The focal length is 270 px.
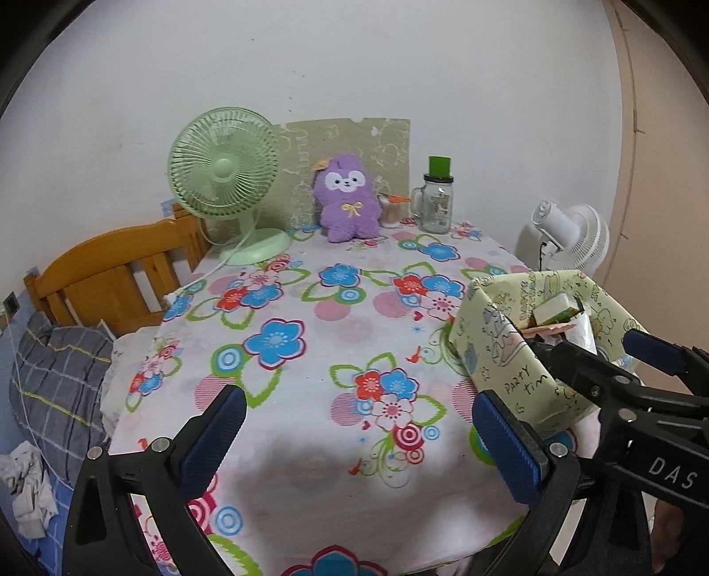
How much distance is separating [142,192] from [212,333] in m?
0.544

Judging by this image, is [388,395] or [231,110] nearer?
[388,395]

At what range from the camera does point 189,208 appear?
1.353 ft

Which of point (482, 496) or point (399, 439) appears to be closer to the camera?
point (482, 496)

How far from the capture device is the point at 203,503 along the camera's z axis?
6.59 inches

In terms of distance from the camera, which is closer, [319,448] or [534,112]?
[319,448]

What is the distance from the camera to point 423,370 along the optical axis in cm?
29.5

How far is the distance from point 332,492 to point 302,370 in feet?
0.478

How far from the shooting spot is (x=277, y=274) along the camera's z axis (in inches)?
19.21

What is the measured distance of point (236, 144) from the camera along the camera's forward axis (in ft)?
1.204

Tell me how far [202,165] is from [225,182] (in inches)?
2.17

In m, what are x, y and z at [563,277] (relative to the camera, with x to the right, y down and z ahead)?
(0.263, -0.042, 0.275)

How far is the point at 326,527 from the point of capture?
0.535 feet

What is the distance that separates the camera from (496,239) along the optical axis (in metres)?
0.824

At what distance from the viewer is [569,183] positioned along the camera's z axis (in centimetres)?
72.6

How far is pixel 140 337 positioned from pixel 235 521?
1.719ft

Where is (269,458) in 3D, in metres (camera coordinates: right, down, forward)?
(-0.081, 0.136, 0.214)

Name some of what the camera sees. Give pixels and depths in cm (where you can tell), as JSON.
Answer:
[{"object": "small toothpick holder", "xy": [390, 210], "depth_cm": 62.8}, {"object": "flowered tablecloth", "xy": [310, 354], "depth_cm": 32.2}, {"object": "green fan", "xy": [223, 177], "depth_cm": 38.4}, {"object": "purple plush toy", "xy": [350, 199], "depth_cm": 56.2}, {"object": "glass jar", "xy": [436, 201]}]
